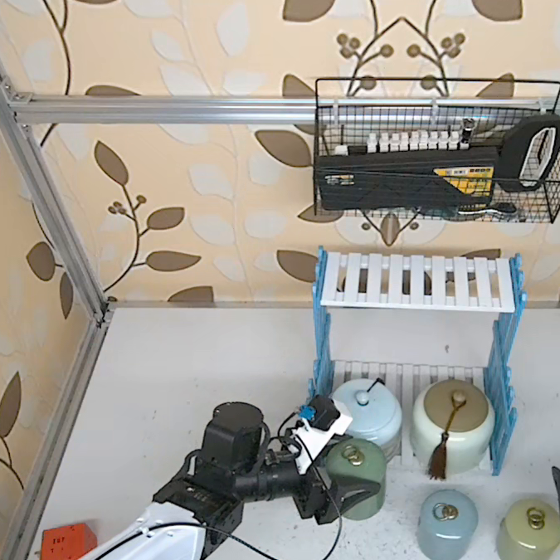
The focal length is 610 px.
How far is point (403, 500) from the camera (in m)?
0.96
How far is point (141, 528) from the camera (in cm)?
57.4
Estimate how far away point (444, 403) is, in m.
0.93
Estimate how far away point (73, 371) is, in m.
1.19
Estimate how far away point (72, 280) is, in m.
1.19
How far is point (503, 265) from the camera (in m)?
0.90
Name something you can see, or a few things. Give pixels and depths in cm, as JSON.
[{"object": "yellow-green tea canister", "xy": [530, 531], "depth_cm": 83.8}, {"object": "blue tea canister", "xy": [447, 518], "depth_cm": 84.5}, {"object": "black yellow tool box", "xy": [387, 177], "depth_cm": 84.3}, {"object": "cream jar with tassel", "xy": [453, 421], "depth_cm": 90.7}]
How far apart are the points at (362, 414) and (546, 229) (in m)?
0.52
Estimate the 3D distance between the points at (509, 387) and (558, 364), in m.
0.27
